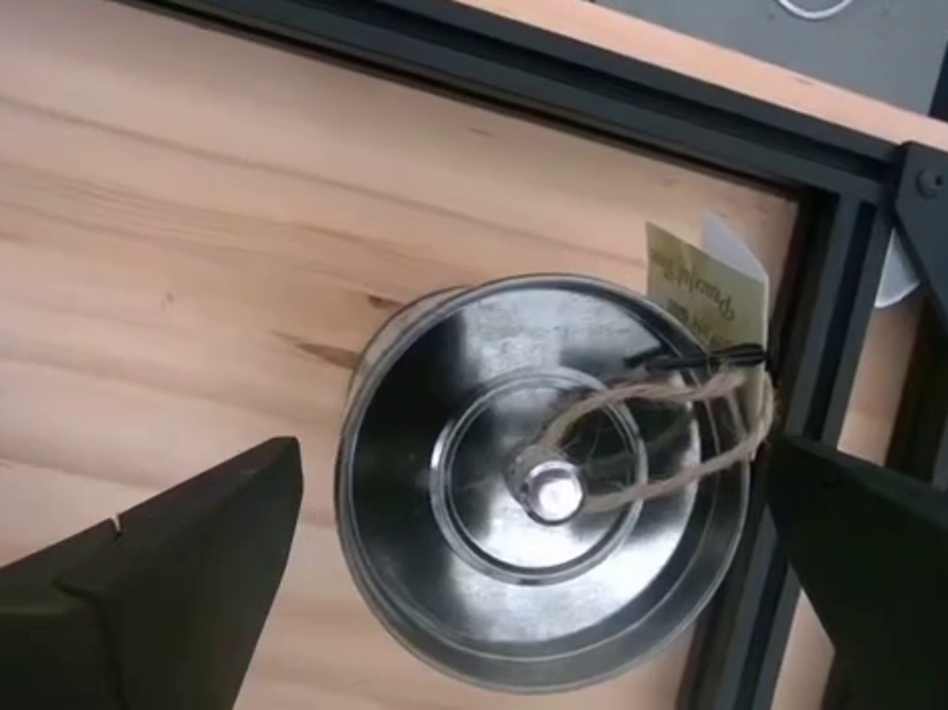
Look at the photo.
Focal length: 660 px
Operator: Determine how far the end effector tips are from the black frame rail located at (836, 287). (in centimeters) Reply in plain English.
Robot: Distance from the fingertips to the black frame rail located at (836, 287): 14.1 centimeters.
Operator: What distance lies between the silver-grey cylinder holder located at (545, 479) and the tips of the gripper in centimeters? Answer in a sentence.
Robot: From the end effector fingertips to the silver-grey cylinder holder located at (545, 479) it is 0.6 centimeters.
